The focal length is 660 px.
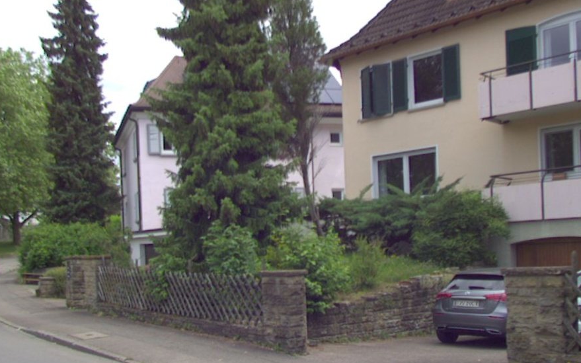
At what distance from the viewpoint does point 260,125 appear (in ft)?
45.7

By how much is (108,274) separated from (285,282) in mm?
6584

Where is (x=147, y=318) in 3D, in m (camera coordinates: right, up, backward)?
(-2.96, -2.74, -13.28)

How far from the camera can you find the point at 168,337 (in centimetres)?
1126

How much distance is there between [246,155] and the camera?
14.1m

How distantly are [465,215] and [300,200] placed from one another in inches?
180

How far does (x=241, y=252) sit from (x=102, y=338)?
10.1 ft

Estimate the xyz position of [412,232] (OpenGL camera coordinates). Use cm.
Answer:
(330, -135, -1796)

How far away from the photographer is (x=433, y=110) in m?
20.2

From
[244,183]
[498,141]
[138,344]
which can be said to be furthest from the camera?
[498,141]

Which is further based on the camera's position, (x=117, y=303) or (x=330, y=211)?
(x=330, y=211)

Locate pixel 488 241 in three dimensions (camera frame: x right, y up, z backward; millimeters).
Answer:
(5096, -1523, -17161)

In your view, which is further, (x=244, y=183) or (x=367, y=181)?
(x=367, y=181)

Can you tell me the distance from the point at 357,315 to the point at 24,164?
158 feet

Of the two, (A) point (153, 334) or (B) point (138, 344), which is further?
(A) point (153, 334)

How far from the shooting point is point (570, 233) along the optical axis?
15845mm

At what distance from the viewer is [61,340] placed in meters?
11.5

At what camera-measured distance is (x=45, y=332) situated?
485 inches

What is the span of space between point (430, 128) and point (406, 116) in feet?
3.12

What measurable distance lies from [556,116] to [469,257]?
4654 millimetres

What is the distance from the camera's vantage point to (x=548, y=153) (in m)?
18.2

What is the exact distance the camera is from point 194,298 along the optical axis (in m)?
11.9

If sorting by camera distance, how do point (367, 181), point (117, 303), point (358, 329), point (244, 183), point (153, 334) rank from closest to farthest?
point (153, 334), point (358, 329), point (244, 183), point (117, 303), point (367, 181)
